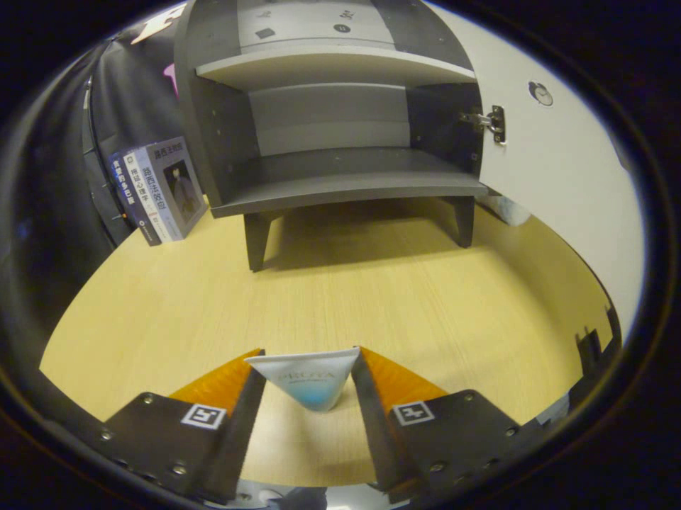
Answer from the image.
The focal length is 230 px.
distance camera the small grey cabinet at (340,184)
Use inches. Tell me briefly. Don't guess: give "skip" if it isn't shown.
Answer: Roughly 10.2 in from the viewpoint.
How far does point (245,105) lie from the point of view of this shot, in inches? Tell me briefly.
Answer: Estimated at 12.8 in.
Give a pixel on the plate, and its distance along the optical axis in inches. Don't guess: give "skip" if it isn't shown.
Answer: skip
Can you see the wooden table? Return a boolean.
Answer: true
